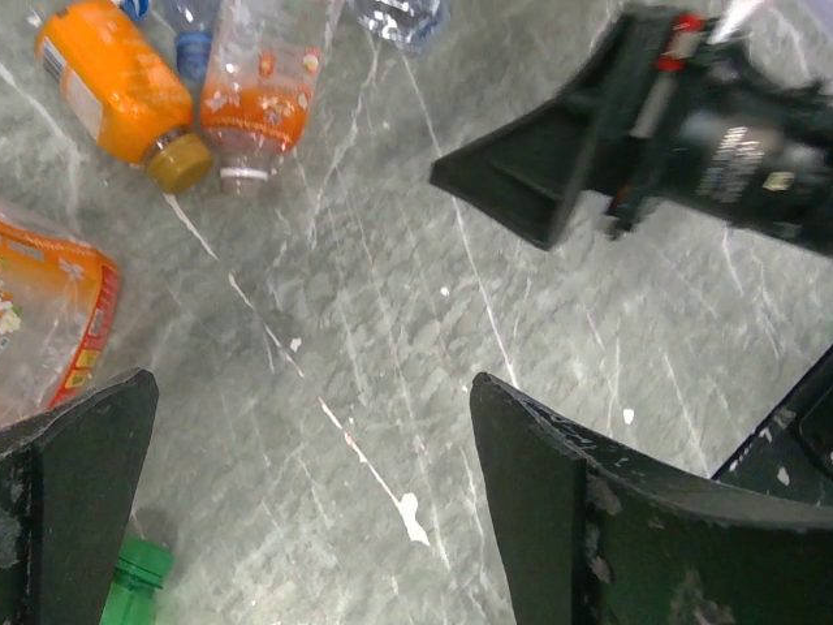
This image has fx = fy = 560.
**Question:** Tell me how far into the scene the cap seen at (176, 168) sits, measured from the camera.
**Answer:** 34.0 centimetres.

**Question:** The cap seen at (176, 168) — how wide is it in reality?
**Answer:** 3.6 centimetres.

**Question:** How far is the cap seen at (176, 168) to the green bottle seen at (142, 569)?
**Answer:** 22.8 centimetres.

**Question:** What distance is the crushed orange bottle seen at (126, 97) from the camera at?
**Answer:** 32.6 centimetres.

